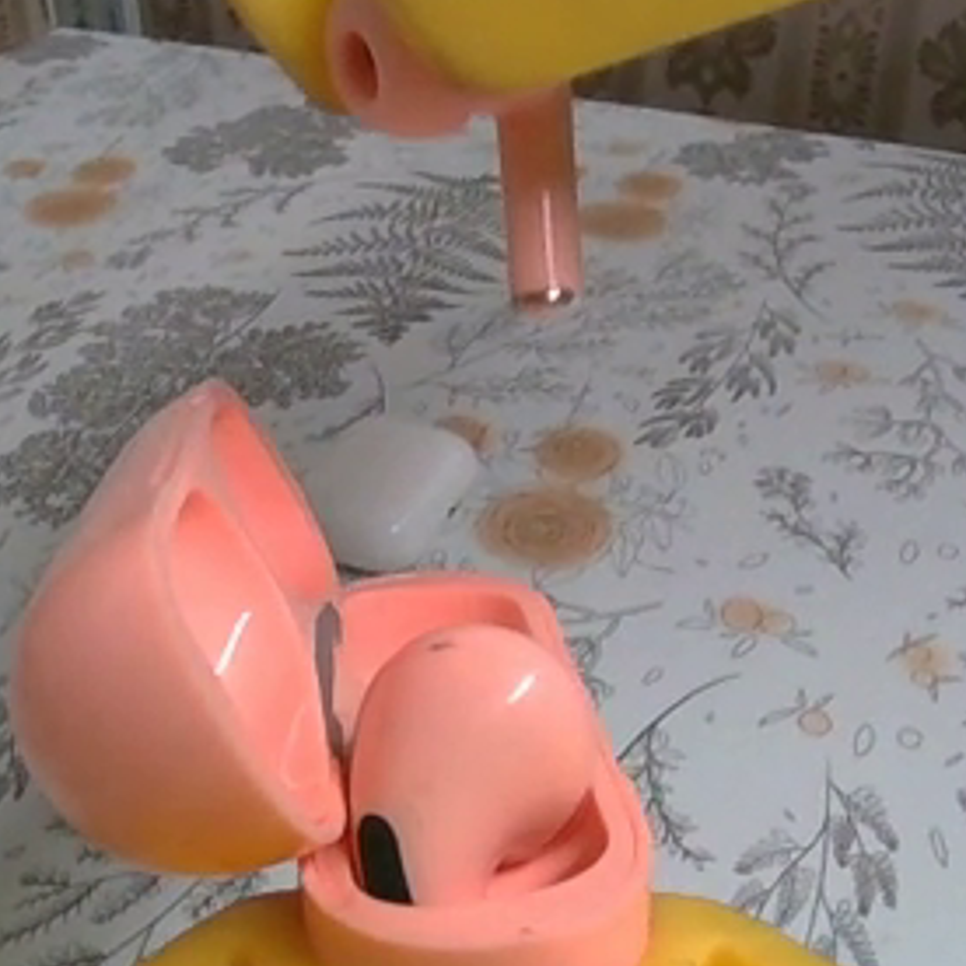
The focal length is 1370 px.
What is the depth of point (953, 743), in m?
0.330
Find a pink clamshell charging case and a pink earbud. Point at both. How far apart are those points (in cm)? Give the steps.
Pink clamshell charging case: pixel (201, 656), depth: about 7.1 cm
Pink earbud: pixel (481, 743), depth: about 8.1 cm
Difference across the image: about 1.6 cm
Depth difference = 8.1 - 7.1 = 1.0 cm
Total distance = sqrt(difference across the image^2 + depth difference^2) = sqrt(1.6^2 + 1.0^2) = 1.9 cm
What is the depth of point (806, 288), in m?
0.527
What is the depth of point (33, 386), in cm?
47.5
